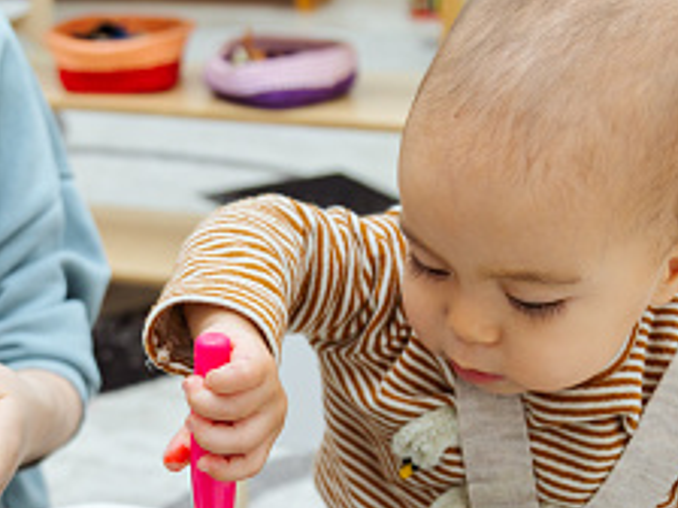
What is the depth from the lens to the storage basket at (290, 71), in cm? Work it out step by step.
Opposite edges: (203, 67), (357, 76)
Physical size parallel to the image plane ≈ 27.9 cm
Size in the image = sqrt((357 - 203)^2 + (76 - 67)^2) = 154 px
Focal length ≈ 1260 px
Distance from the camera = focal length * physical size / size in the image = 1260 * 27.9 / 154 = 228.3 cm
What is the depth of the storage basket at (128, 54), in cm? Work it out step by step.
Opposite edges: (46, 43), (187, 43)
Physical size parallel to the image plane ≈ 26.5 cm
Size in the image = 187 - 46 = 141 px
Distance from the camera = focal length * physical size / size in the image = 1260 * 26.5 / 141 = 236.8 cm
